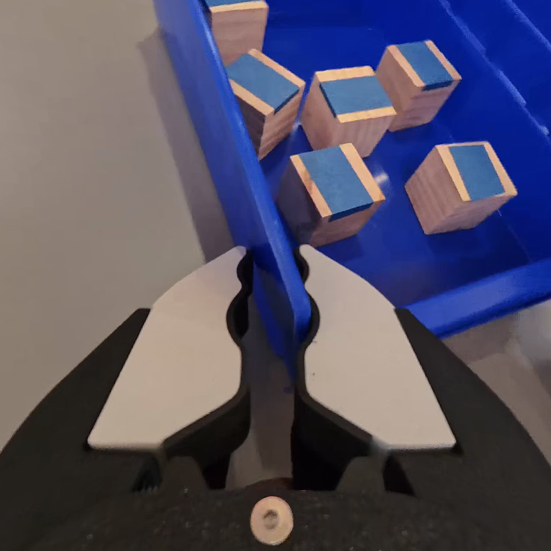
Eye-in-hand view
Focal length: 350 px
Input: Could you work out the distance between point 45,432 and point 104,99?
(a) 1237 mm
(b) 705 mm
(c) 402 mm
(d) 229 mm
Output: (d)
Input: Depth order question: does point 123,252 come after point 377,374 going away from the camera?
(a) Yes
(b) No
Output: (a)
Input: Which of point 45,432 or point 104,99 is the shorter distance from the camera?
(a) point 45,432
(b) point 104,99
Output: (a)
